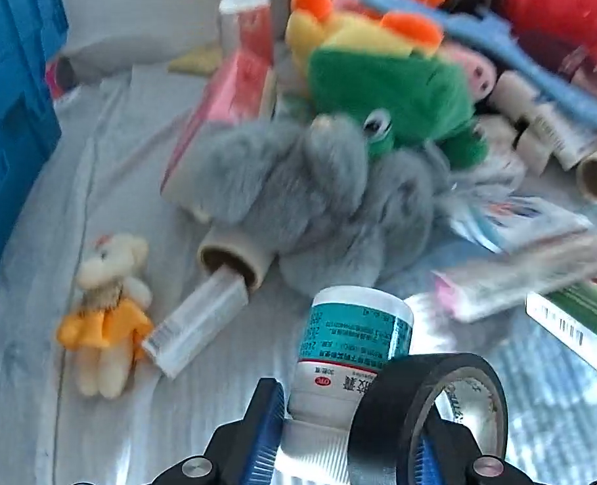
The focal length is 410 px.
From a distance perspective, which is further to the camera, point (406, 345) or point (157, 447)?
point (157, 447)

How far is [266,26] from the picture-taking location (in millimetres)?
362

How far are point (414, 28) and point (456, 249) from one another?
0.160 metres

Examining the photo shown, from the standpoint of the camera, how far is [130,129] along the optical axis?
17.04 inches

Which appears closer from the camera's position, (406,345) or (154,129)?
(406,345)

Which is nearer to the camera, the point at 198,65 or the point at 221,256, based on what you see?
the point at 221,256

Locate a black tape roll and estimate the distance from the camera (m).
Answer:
[380,443], 0.087 m

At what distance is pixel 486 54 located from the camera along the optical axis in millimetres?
348

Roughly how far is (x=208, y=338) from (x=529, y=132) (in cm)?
31.7

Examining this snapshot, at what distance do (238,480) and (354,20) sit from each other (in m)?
0.307

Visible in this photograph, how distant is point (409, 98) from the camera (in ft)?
0.763

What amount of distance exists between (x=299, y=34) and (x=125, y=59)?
442mm

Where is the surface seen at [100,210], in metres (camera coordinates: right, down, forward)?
(-0.183, -0.033, 0.341)

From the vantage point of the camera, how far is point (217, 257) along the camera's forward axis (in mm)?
254

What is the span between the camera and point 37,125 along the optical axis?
0.386m

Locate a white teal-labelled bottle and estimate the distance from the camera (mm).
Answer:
(351, 356), 109 mm

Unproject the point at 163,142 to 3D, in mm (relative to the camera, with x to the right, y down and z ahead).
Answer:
(-142, -106, 401)

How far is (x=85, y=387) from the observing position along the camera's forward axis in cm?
21.7

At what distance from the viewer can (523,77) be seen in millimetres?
327
